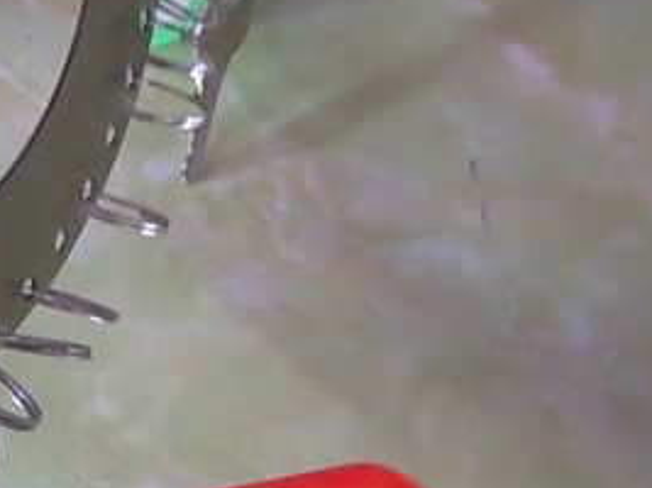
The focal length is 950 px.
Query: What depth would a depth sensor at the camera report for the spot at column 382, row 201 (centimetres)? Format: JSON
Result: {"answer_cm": 23.4}
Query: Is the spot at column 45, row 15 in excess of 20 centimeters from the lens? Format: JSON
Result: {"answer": true}
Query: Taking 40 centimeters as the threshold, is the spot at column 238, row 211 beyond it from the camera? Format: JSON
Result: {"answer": false}
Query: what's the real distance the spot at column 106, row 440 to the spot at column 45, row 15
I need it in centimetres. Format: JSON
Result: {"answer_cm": 11.4}
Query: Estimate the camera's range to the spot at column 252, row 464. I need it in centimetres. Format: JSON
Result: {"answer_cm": 22.3}
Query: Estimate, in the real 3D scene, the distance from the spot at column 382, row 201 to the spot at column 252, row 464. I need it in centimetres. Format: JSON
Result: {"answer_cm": 7.0}
